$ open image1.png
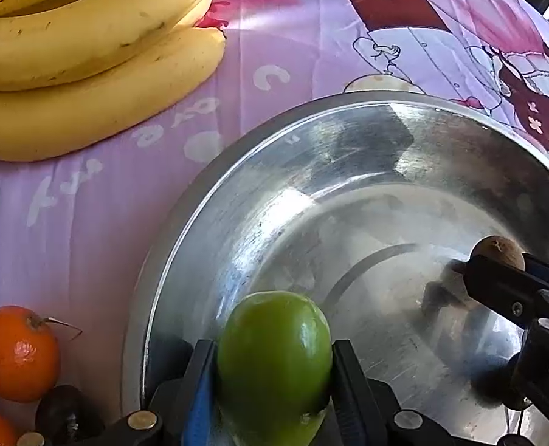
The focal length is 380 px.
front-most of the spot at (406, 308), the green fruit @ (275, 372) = The green fruit @ (275, 372).
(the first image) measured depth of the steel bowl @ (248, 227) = 14.0 centimeters.
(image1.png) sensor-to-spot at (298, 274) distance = 14.8 centimeters.
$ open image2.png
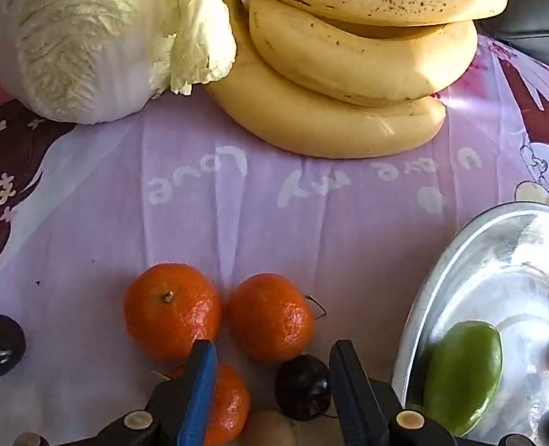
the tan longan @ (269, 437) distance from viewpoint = 12.8 centimeters.
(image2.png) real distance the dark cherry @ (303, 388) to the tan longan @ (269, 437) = 2.4 centimeters.
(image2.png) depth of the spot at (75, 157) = 18.4 centimeters.
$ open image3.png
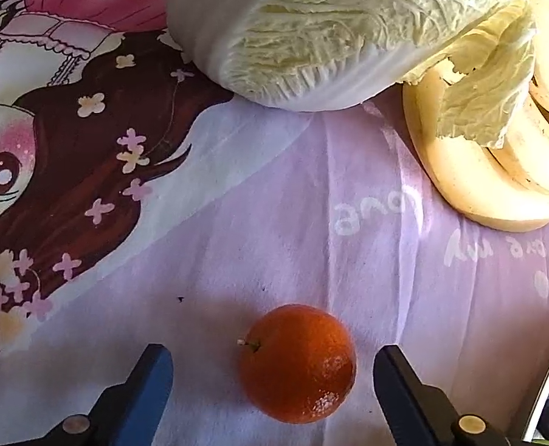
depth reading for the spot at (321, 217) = 15.7 centimeters.
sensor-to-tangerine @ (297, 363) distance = 10.6 centimeters.
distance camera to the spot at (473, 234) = 19.0 centimeters.
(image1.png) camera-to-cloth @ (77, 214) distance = 15.0 centimeters.
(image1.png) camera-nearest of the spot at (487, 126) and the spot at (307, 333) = The spot at (307, 333).
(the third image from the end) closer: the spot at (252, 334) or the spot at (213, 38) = The spot at (252, 334).
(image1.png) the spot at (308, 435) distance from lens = 10.1 centimeters.
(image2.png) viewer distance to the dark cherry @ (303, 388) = 13.7 centimeters.
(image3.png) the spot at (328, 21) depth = 10.2 centimeters.
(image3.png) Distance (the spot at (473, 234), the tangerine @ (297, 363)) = 14.0 centimeters.
